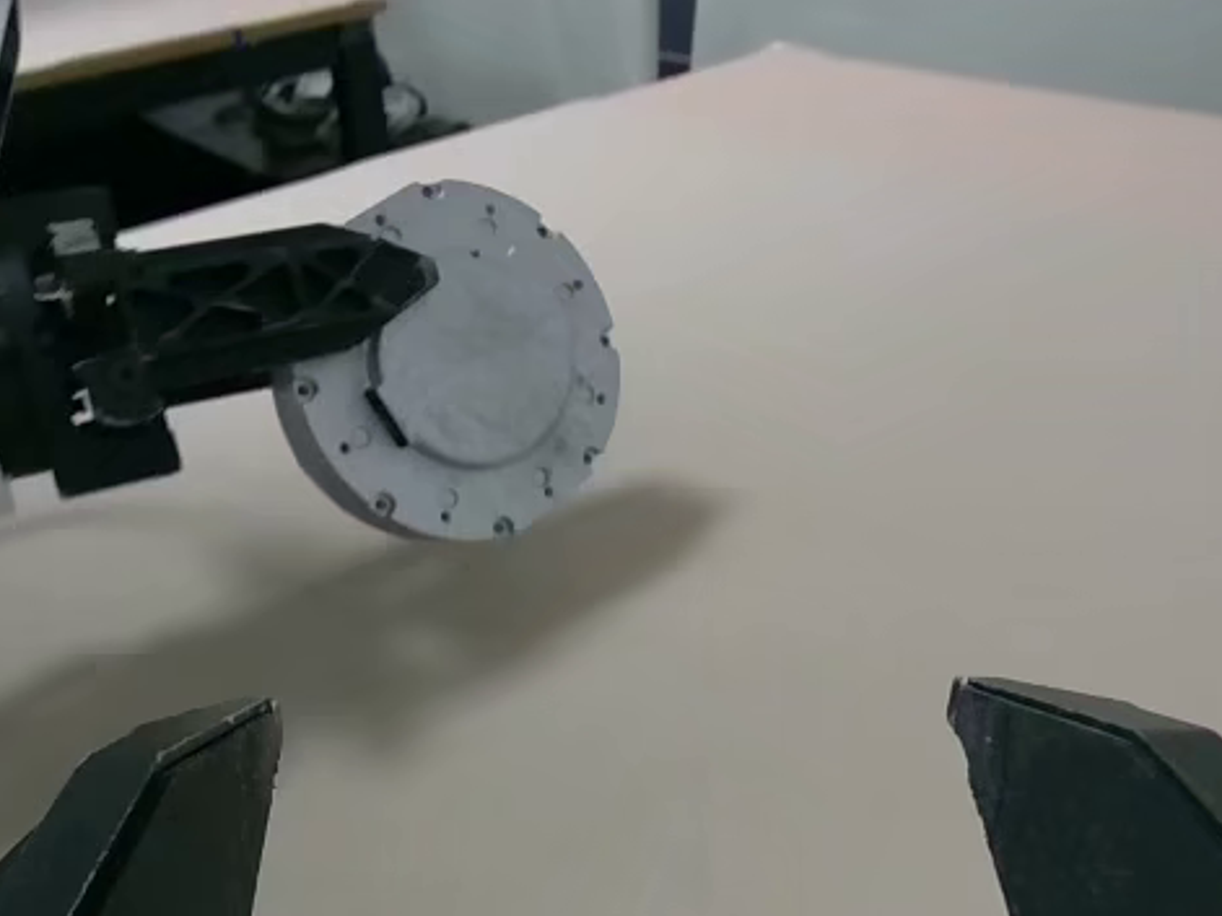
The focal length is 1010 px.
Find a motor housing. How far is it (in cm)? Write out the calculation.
Position in the image: (460, 356)
Edge pixels: (381, 528), (539, 212)
Span in the image = sqrt((539 - 381)^2 + (528 - 212)^2) = 353 px
True span: about 9.5 cm
Depth = focal length * true span / span in the image = 1010 * 9.5 / 353 = 27.2 cm
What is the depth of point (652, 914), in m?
0.209
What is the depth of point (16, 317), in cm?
20.4
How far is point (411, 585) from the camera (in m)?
0.297
